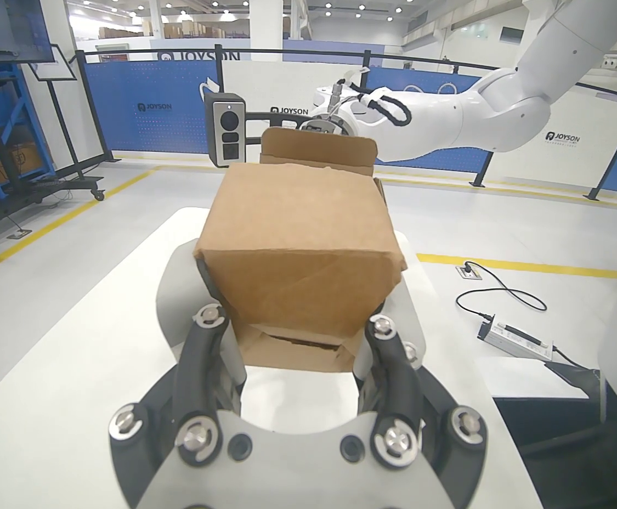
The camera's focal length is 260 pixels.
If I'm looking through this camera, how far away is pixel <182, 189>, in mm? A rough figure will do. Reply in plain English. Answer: The depth is 2412 mm.
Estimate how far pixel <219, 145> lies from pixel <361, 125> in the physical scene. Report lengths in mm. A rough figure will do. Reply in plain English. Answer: Just about 173 mm.
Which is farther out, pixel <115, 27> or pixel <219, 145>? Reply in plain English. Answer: Pixel <115, 27> is further.
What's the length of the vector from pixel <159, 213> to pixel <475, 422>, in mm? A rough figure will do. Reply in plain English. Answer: Somewhere around 2294 mm.
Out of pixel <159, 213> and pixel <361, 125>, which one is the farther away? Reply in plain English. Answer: pixel <159, 213>
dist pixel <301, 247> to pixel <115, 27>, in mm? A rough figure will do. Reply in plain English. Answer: The distance is about 5647 mm.
